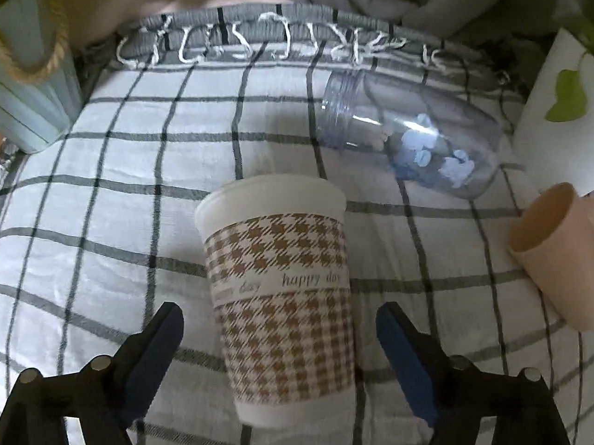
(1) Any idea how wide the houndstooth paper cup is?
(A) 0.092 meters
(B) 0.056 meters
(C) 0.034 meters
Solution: B
